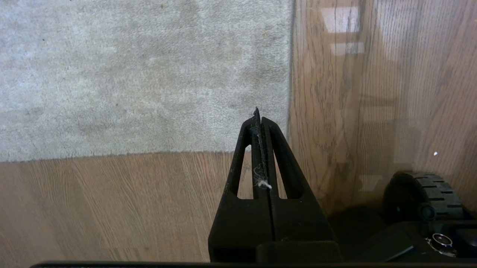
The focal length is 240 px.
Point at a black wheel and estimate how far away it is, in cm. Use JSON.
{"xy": [419, 198], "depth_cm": 42.8}
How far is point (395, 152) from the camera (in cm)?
50.0
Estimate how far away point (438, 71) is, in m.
0.434
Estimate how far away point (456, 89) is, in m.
0.445
